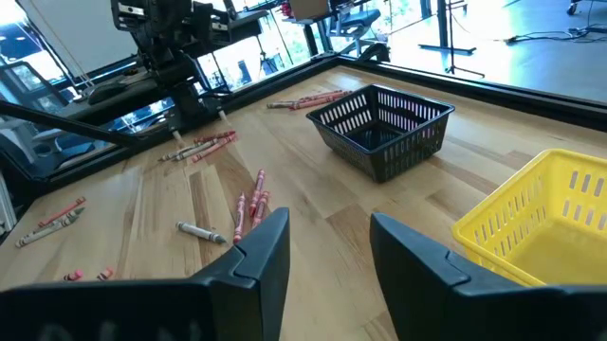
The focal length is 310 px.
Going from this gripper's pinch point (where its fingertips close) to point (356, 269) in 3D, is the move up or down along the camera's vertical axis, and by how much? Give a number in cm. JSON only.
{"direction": "down", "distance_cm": 6.4}

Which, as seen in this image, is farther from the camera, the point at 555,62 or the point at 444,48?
the point at 444,48

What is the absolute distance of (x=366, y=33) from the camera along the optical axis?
12.280ft

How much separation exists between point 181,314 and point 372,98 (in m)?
0.431

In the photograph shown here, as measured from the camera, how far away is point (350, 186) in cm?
35.2

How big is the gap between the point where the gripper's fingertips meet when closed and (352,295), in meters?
0.153

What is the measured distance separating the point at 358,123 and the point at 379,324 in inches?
11.38

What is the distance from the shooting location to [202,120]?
683 millimetres

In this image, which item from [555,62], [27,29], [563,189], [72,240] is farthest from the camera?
[27,29]

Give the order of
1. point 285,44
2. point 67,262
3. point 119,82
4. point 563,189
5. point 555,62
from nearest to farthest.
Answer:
1. point 563,189
2. point 67,262
3. point 119,82
4. point 555,62
5. point 285,44

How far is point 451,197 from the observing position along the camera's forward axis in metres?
0.290

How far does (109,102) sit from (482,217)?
1091 mm

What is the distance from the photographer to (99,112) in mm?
952

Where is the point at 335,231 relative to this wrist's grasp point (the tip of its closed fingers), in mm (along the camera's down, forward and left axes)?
(41, 191, -14)

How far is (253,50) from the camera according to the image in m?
3.514

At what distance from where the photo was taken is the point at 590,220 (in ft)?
0.705

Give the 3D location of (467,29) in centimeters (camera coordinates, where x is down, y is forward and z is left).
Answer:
(-157.3, 339.6, -175.1)

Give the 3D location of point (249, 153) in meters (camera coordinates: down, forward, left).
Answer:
(-0.028, 0.498, 0.097)

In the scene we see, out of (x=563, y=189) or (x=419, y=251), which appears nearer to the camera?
(x=419, y=251)

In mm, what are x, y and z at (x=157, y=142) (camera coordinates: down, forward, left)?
(-62, 672, 333)

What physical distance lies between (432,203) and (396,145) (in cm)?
6.5

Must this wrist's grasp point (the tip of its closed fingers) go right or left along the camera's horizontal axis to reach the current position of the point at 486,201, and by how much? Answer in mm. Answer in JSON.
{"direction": "right", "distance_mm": 105}

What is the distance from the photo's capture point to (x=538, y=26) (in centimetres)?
286.5

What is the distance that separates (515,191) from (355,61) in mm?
552

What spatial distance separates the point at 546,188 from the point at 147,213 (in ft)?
1.512

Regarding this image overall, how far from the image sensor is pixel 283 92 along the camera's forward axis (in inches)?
28.08

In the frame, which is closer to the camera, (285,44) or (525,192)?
(525,192)
